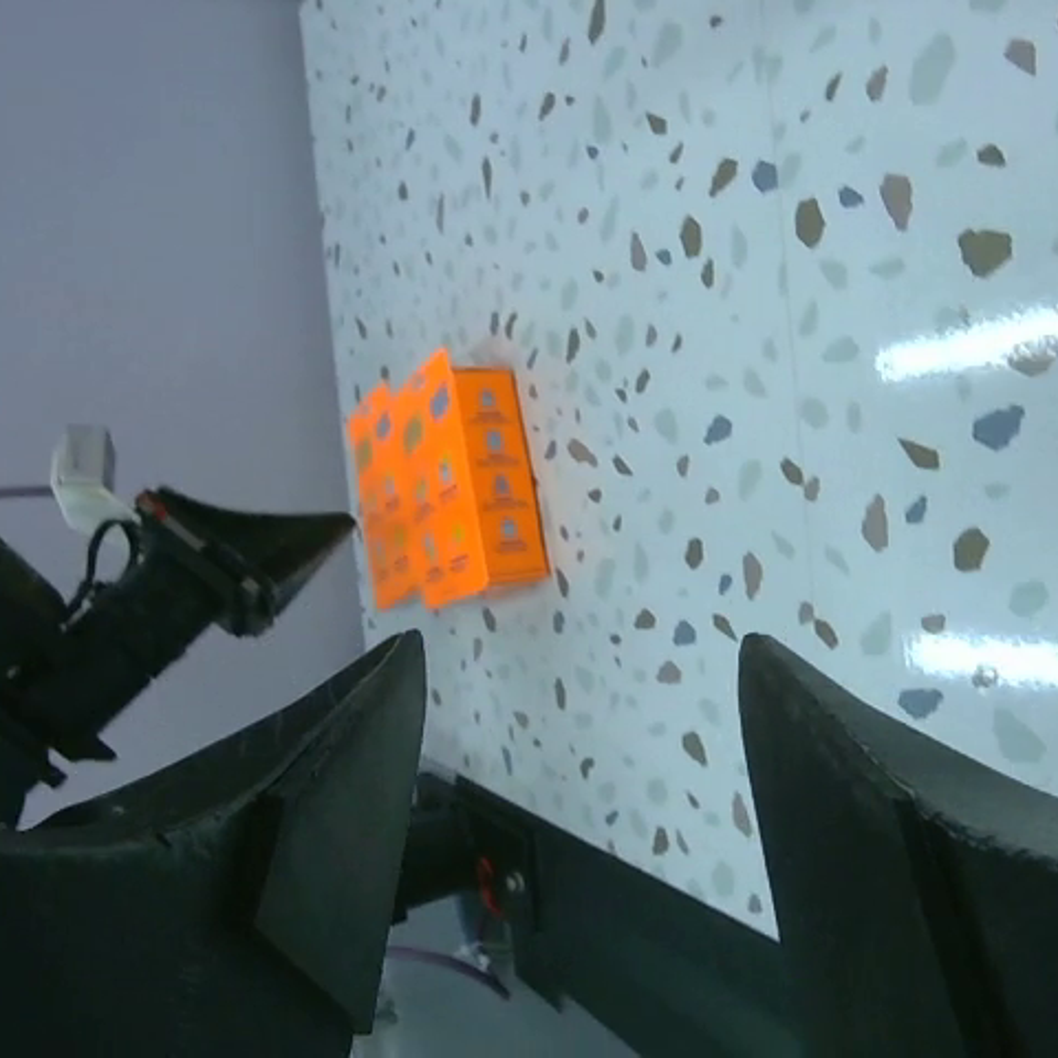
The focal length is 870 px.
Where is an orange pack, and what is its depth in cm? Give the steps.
Location: (474, 527)
Edge pixels: (444, 350), (487, 589)
Span in pixels = √((487 - 444)² + (589 - 350)²) = 243 px
Real span ≈ 14.8 cm
Depth = focal length × real span / span in pixels = 870 × 14.8 / 243 = 53.0 cm
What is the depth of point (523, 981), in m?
0.617
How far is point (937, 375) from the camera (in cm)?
29.4
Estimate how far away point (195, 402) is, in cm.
82.3
